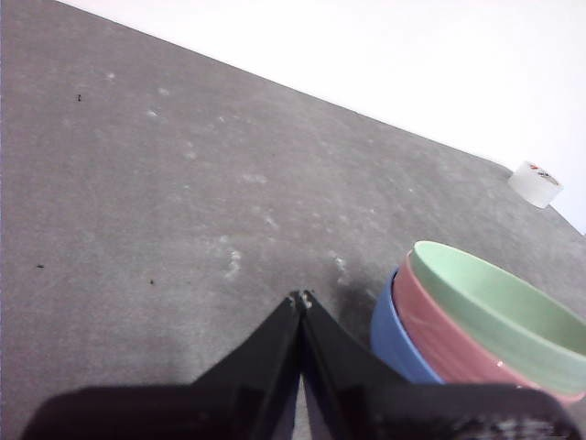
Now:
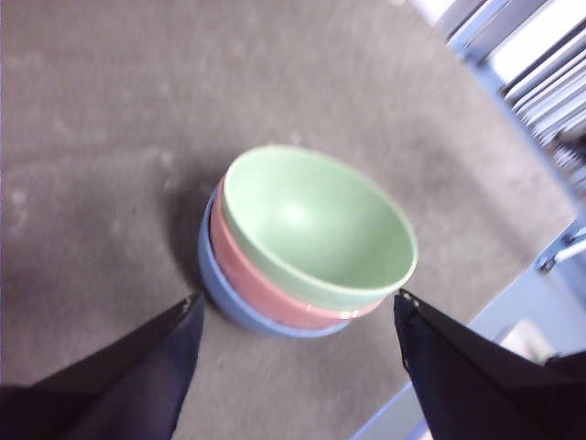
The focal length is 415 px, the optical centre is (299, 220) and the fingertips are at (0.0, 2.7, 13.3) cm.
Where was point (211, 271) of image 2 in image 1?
[394, 331]
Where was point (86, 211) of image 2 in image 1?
[279, 279]
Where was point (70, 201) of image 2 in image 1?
[270, 269]
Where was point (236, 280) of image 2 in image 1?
[421, 329]
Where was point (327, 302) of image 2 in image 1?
[524, 359]
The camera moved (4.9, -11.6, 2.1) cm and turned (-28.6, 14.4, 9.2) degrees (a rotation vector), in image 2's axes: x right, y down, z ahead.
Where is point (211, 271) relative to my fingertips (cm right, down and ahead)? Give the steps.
Same point in image 1: (394, 331)
Lens distortion: small
Without the rotation = (394, 331) rotated by (28.6, -14.4, -9.2) degrees = (286, 111)
Shift in y = 111 - 271 = -160 px
Pixels from centre = 111 - 220 = -109 px
Depth = (focal length * move down - pixels from centre * move ahead) / shift = (415 * (-11.6) - (-109) * 2.1) / (-160) = (-4814 - (-228.9)) / (-160) = -4585.1 / (-160) = 28.7 cm
Right of the camera = (x - centre x) * depth / focal length = (211 - 299) * 28.7 / 415 = -6.1 cm
Down from the camera = (y - centre y) * depth / focal length = (271 - 220) * 28.7 / 415 = 3.5 cm
From the fingertips = (right, down, depth) - fingertips = (-6.1, 3.5, 28.7) - (0.0, 2.7, 13.3) = (-6.1, 0.8, 15.4) cm
Is that point where the fingertips would close? no
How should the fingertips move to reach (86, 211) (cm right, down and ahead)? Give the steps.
Same point in image 1: (279, 279)
Lens distortion: small
Without the rotation = (279, 279) rotated by (28.6, -14.4, -9.2) degrees = (158, 75)
Shift in y = 75 - 211 = -136 px
Pixels from centre = 75 - 220 = -145 px
Depth = (focal length * move down - pixels from centre * move ahead) / shift = (415 * (-11.6) - (-145) * 2.1) / (-136) = (-4814 - (-304.5)) / (-136) = -4509.5 / (-136) = 33.2 cm
Right of the camera = (x - centre x) * depth / focal length = (86 - 299) * 33.2 / 415 = -17.0 cm
Down from the camera = (y - centre y) * depth / focal length = (211 - 220) * 33.2 / 415 = -0.7 cm
From the fingertips = (right, down, depth) - fingertips = (-17.0, -0.7, 33.2) - (0.0, 2.7, 13.3) = (-17.0, -3.4, 19.9) cm
Is that point where the fingertips would close? no
